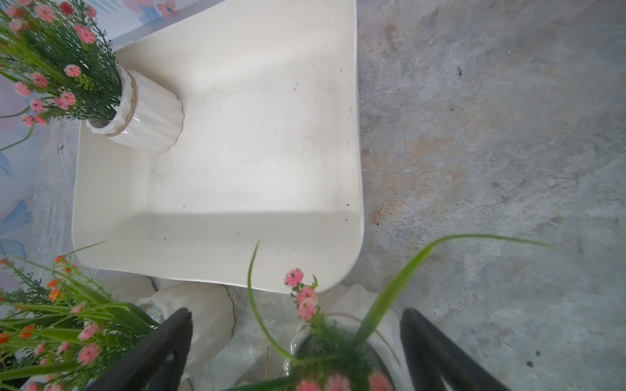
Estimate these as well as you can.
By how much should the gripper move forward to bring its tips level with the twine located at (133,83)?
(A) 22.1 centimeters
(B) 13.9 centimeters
(A)
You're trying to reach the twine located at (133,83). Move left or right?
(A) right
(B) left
(B)
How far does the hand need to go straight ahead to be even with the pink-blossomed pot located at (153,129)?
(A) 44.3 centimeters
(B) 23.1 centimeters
(B)
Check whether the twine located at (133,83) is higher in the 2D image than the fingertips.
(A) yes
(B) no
(A)
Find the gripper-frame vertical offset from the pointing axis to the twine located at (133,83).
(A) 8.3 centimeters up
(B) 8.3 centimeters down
(A)
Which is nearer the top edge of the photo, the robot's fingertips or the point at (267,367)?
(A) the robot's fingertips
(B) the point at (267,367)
(A)
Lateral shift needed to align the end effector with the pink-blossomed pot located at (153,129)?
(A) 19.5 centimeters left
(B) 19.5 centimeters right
(A)
